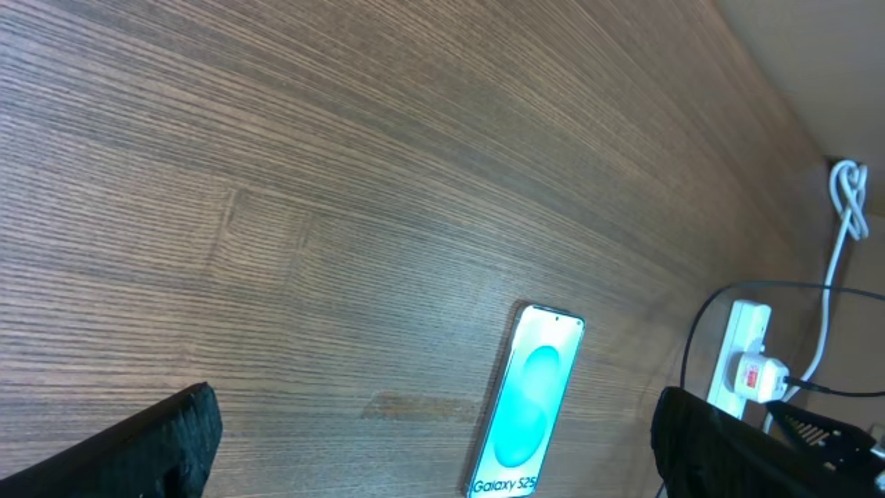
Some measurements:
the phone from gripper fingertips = 9.5 inches
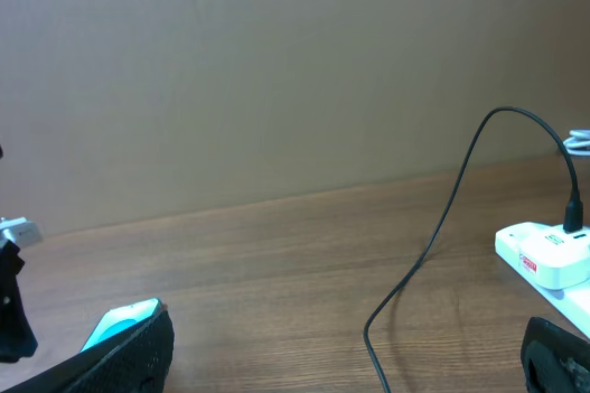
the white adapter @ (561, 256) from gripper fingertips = 10.3 inches
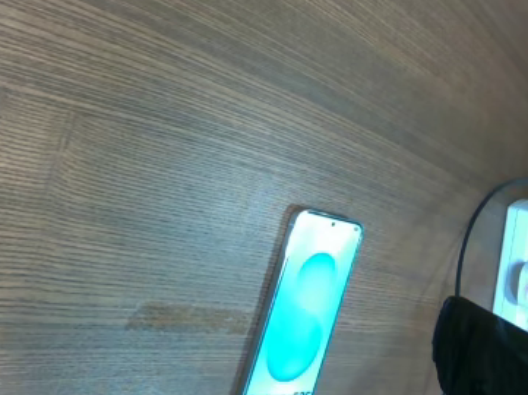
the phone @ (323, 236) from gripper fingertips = 9.5 inches
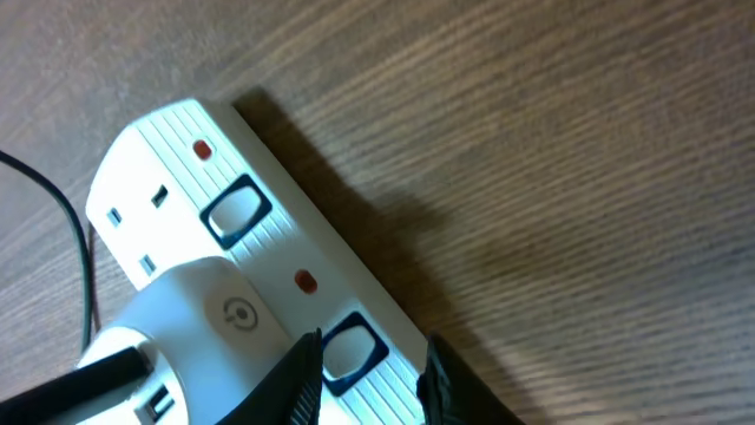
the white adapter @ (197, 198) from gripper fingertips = 2.7 inches
